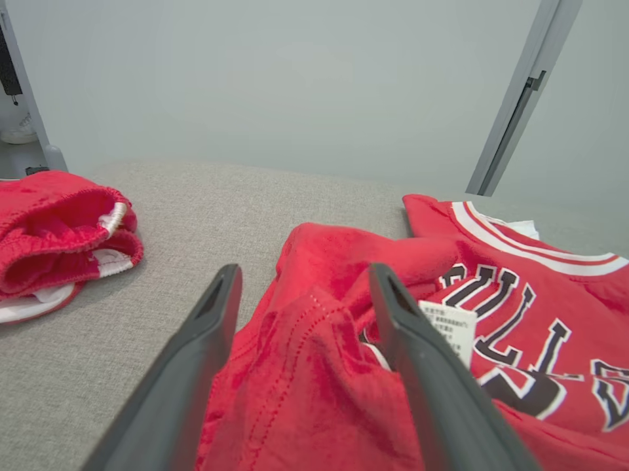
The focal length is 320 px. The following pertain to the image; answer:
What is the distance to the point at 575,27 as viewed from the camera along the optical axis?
0.540m

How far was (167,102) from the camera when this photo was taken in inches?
26.13

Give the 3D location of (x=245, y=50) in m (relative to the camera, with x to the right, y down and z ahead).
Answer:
(-0.128, -0.344, 0.602)

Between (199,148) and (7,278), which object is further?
(199,148)

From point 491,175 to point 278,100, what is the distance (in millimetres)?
484

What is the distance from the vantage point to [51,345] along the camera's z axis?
0.181 meters

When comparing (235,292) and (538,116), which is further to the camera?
(538,116)

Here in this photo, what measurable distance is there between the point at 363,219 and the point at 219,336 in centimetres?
25.8

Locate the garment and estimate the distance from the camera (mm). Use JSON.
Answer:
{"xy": [517, 314], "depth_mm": 197}

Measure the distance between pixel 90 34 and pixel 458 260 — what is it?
0.766 meters

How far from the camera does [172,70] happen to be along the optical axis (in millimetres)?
630

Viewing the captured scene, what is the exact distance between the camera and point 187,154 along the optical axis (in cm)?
71.7

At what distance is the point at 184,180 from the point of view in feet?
1.242

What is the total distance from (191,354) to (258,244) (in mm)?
204

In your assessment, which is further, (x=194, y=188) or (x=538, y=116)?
(x=538, y=116)

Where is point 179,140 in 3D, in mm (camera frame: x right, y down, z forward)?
(-294, -208, 703)

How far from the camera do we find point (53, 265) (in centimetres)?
20.2

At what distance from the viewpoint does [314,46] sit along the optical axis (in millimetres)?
590
